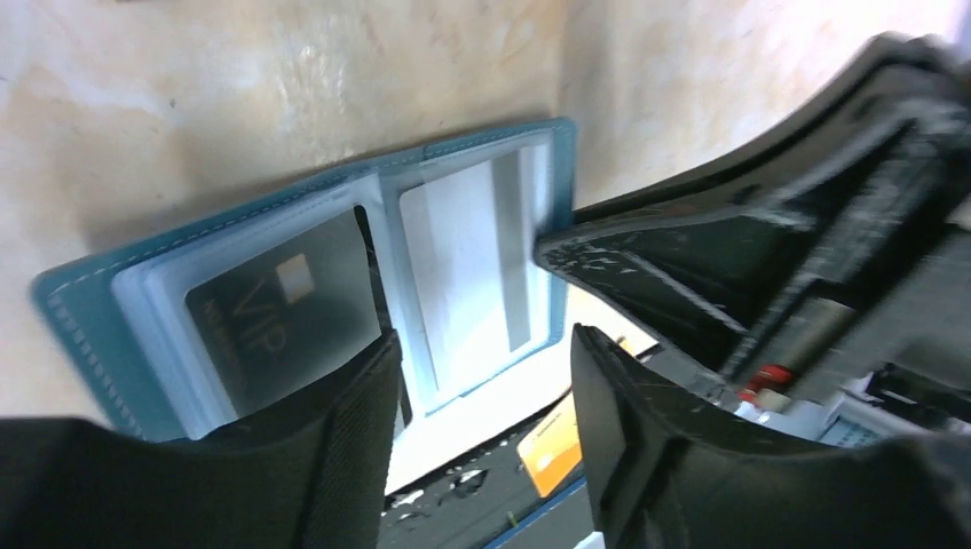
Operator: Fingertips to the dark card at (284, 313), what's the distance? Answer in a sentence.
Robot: The gap between the jaw tips and the dark card at (284, 313) is about 59 millimeters.
